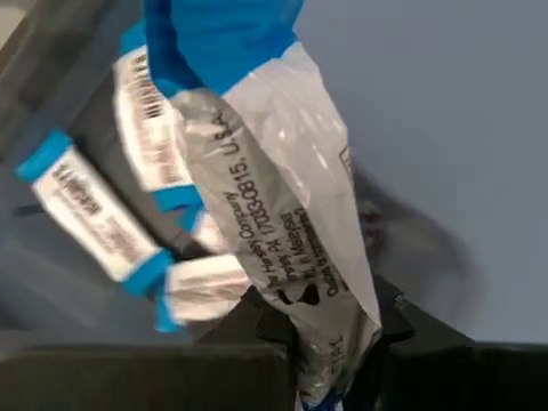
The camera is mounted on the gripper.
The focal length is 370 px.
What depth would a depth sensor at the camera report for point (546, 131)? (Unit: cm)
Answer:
around 17.6 centimetres
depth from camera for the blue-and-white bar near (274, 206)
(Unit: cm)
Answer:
around 5.7 centimetres
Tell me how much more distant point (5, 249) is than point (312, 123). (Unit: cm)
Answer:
around 14.5 centimetres
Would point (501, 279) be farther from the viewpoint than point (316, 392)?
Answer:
yes
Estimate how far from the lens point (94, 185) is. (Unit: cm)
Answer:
around 19.1 centimetres
